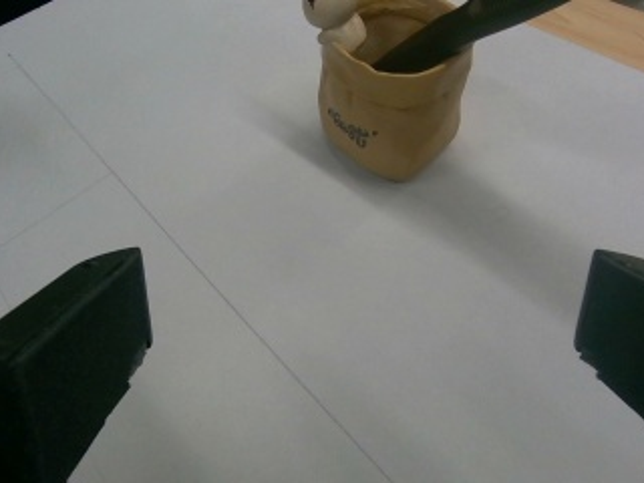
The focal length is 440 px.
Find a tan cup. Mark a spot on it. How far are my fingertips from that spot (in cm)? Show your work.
Where the fingertips would meet: pixel (355, 266), depth ≈ 11.2 cm
Tan cup: pixel (389, 113), depth ≈ 21.7 cm
Forward = object depth − fingertip depth = 21.7 − 11.2 = 10.5 cm
Right of the fingertips ≈ 2.5 cm
Down from the fingertips ≈ -7.0 cm
Distance = √(forward² + right² + down²) = √(10.5² + 2.5² + (-7.0)²) = 12.9 cm
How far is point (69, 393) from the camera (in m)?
0.07
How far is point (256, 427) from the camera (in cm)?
19.9
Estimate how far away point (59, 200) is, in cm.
28.4
